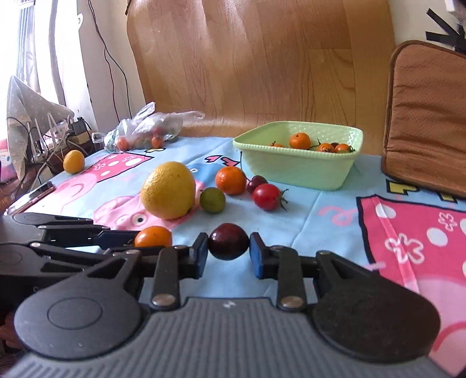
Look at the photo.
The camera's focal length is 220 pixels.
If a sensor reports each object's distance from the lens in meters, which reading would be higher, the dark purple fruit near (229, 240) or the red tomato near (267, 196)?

the red tomato

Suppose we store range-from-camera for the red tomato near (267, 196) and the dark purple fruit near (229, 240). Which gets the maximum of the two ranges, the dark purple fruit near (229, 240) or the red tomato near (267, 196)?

the red tomato

